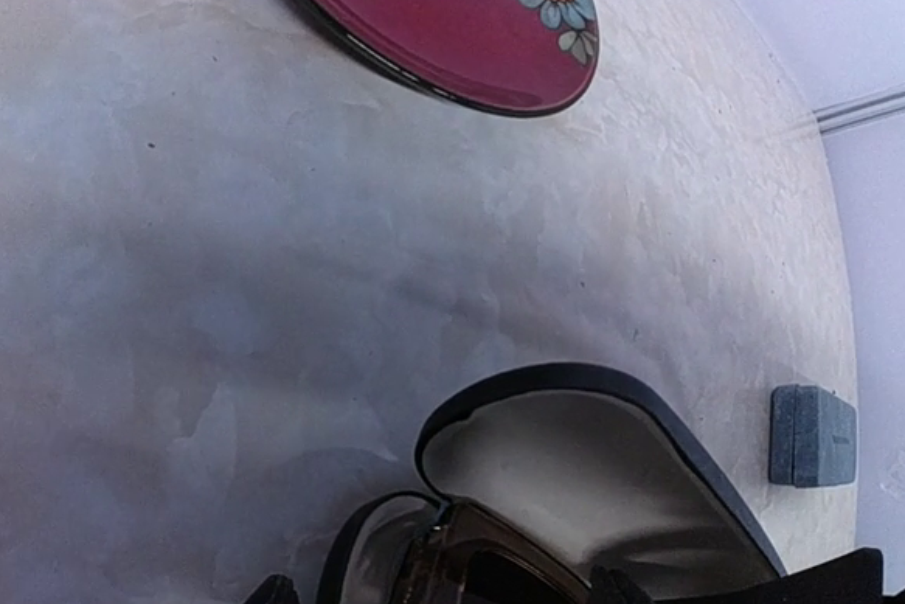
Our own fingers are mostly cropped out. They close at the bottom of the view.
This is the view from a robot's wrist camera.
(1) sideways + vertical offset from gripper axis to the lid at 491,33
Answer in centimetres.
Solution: Right by 1.8 centimetres, up by 10.4 centimetres.
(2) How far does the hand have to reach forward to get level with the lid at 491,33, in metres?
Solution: 0.142 metres.
